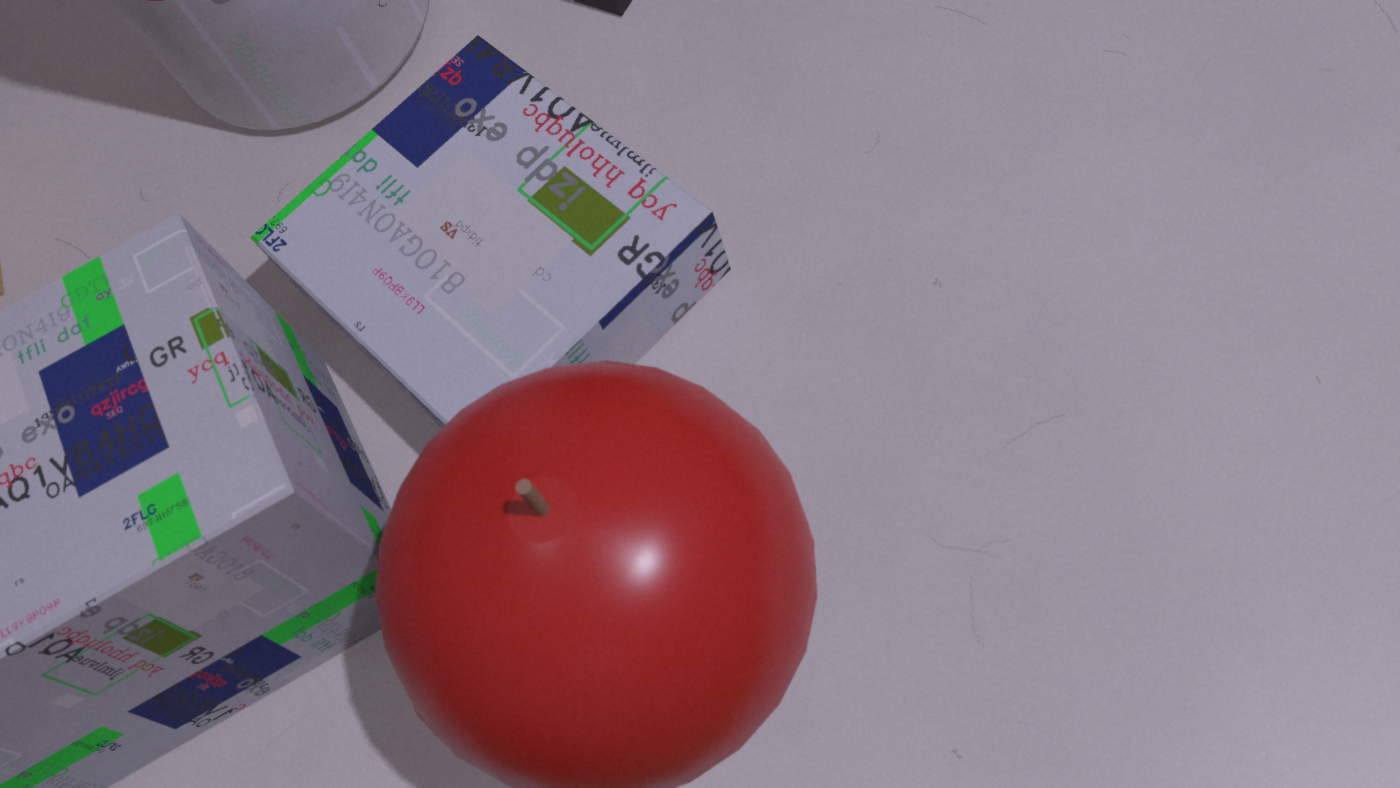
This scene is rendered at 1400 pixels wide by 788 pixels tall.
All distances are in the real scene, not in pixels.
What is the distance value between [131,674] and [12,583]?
31 millimetres

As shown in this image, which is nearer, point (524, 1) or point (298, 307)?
point (298, 307)

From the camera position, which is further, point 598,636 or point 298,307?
point 298,307

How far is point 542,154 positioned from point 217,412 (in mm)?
100

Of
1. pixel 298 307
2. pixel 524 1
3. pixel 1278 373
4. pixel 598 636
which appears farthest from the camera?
pixel 524 1

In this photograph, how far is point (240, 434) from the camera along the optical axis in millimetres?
236

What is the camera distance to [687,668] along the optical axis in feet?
0.692

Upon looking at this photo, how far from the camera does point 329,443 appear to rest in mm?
277

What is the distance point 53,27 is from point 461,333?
0.644ft

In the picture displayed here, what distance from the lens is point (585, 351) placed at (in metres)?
0.286

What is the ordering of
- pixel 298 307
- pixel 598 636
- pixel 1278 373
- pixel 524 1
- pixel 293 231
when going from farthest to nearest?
pixel 524 1, pixel 298 307, pixel 293 231, pixel 1278 373, pixel 598 636

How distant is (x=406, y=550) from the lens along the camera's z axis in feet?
0.728

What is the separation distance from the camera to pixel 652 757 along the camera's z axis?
217 mm

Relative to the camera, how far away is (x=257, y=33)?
0.318 meters

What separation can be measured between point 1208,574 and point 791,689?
0.086 meters

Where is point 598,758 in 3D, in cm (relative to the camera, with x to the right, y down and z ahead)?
(-1.6, 5.9, 21.5)

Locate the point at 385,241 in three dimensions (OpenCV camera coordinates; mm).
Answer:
(-71, -35, 300)

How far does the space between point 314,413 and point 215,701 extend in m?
0.064

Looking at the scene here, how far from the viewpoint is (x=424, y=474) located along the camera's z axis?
0.746 ft

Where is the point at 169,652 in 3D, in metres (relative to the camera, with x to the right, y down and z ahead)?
(-0.101, 0.049, 0.252)

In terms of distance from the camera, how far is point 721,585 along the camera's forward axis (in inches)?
8.39

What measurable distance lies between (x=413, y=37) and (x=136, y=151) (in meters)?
0.083

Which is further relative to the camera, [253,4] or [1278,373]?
[253,4]
